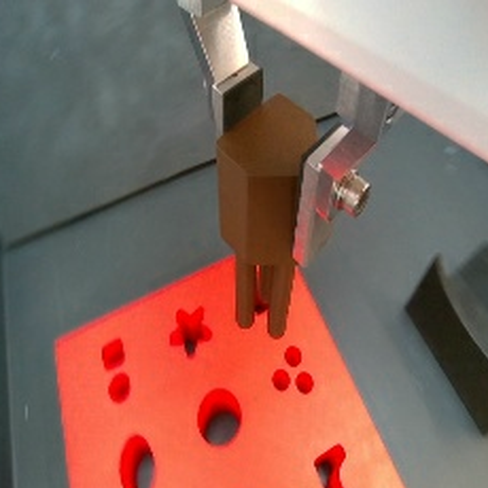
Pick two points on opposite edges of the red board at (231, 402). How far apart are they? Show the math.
Physical size: about 25.1 cm
Edge pixels: (60, 402), (361, 402)
Size in pixels = 361 - 60 = 301 px
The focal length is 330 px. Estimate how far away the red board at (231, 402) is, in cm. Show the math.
Distance = focal length * physical size / size in pixels = 330 * 25.1 / 301 = 27.5 cm
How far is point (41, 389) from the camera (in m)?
0.329
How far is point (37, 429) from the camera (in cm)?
31.3
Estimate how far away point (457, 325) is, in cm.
30.8
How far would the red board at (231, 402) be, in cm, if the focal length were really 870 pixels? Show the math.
Distance = focal length * physical size / size in pixels = 870 * 25.1 / 301 = 72.5 cm
